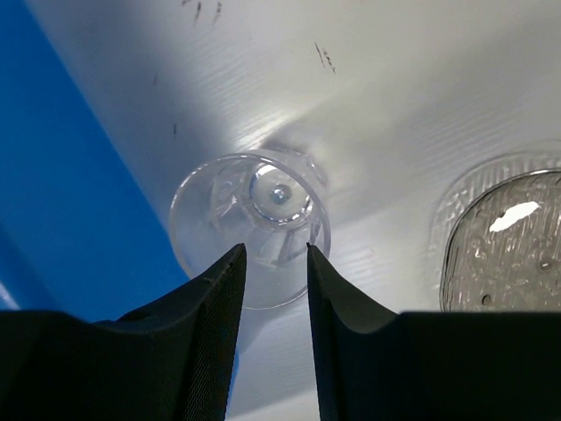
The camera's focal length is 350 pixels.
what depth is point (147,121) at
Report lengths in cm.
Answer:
25.9 cm
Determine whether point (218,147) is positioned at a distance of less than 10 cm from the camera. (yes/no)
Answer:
no
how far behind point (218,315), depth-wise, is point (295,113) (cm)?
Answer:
13.8 cm
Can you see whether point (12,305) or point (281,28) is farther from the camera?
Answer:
point (281,28)
